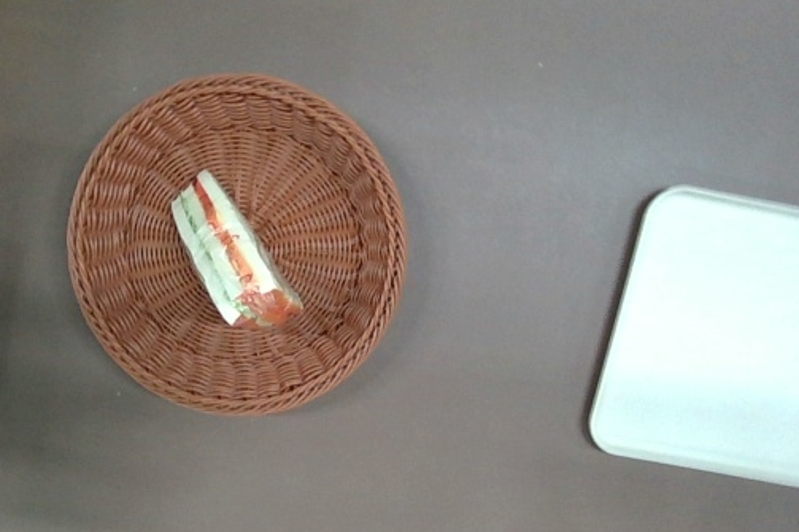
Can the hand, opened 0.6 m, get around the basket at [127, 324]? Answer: yep
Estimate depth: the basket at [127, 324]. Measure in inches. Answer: 22.2 in
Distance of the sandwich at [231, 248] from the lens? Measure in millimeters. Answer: 485 mm
